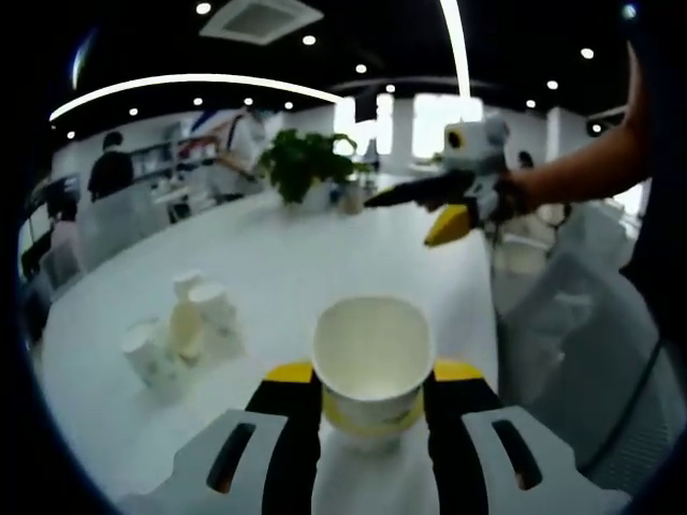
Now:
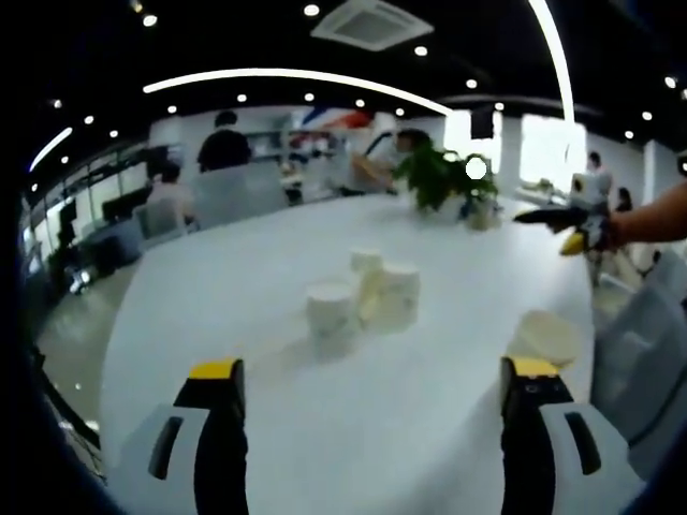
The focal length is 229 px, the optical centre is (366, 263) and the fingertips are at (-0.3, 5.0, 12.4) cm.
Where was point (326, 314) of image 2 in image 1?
[138, 362]
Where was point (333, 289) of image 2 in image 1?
[139, 334]
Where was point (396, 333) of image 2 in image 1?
[230, 360]
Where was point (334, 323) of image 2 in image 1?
[147, 370]
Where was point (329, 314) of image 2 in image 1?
[140, 362]
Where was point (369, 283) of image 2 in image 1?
[182, 317]
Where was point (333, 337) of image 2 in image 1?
[155, 384]
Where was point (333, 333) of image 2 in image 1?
[152, 379]
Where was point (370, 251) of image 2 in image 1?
[191, 274]
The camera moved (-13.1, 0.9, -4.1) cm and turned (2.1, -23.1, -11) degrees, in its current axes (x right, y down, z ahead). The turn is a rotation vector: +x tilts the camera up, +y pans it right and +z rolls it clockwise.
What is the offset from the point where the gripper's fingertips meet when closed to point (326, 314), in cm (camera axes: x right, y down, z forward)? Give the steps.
Same point in image 1: (138, 362)
Lens distortion: too large to triangulate
Depth ~ 23.8 cm
Right of the camera = (x - centre x) * depth / focal length = (326 - 366) * 23.8 / 229 = -4.2 cm
Down from the camera = (y - centre y) * depth / focal length = (314 - 263) * 23.8 / 229 = 5.3 cm
From the fingertips = (right, down, depth) - fingertips = (-4.2, 5.3, 23.8) - (-0.3, 5.0, 12.4) = (-3.9, 0.3, 11.4) cm
Between the fingers? no
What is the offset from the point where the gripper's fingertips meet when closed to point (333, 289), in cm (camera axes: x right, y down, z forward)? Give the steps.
Same point in image 1: (139, 334)
Lens distortion: too large to triangulate
Depth ~ 25.9 cm
Right of the camera = (x - centre x) * depth / focal length = (333 - 366) * 25.9 / 229 = -3.7 cm
Down from the camera = (y - centre y) * depth / focal length = (289 - 263) * 25.9 / 229 = 2.9 cm
From the fingertips = (right, down, depth) - fingertips = (-3.7, 2.9, 25.9) - (-0.3, 5.0, 12.4) = (-3.4, -2.1, 13.5) cm
Between the fingers? no
